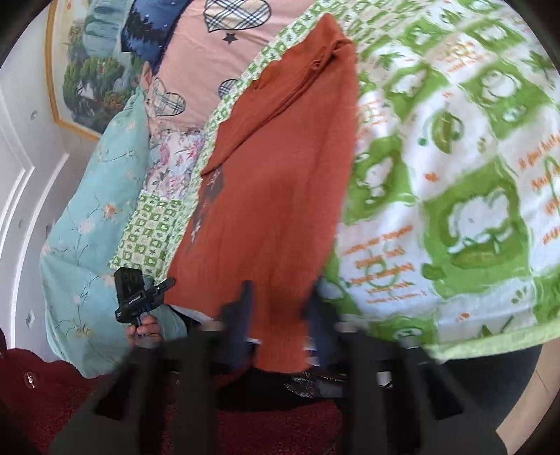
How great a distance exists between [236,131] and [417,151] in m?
0.495

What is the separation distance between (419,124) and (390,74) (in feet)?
0.213

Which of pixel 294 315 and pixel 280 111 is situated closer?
pixel 294 315

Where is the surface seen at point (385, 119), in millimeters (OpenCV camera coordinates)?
(63, -65, 101)

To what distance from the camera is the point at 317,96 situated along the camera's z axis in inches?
8.45

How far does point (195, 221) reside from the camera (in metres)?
0.461

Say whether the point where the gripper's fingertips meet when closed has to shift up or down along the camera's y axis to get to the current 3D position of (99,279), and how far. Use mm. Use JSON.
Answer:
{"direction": "down", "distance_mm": 128}

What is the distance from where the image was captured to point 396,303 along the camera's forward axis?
0.078 metres

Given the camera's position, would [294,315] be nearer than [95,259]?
Yes

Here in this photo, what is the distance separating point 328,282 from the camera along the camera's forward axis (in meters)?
0.104

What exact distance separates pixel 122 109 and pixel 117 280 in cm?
128.4

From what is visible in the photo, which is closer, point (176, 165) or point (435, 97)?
point (435, 97)

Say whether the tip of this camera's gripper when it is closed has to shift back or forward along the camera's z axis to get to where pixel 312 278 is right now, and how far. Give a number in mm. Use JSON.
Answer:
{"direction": "back", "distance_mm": 20}

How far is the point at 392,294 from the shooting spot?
7.9cm

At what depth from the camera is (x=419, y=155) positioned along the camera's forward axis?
0.246 feet

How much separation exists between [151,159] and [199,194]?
56.7 centimetres

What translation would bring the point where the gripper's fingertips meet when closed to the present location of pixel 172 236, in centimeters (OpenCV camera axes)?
(-39.0, -1.7, 59.7)

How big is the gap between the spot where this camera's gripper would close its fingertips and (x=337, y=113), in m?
0.126

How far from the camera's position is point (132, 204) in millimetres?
758

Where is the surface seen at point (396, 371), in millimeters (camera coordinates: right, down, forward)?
(47, 56, 62)

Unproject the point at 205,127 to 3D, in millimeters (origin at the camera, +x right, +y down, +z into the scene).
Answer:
(-311, -443, 812)

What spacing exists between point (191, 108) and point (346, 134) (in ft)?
2.885

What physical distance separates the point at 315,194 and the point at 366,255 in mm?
48

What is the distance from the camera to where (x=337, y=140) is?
11.9cm

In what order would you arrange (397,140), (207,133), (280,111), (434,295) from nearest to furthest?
(434,295), (397,140), (280,111), (207,133)

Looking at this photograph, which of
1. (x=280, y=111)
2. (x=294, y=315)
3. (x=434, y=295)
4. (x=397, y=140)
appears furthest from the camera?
(x=280, y=111)

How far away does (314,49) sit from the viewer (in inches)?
11.77
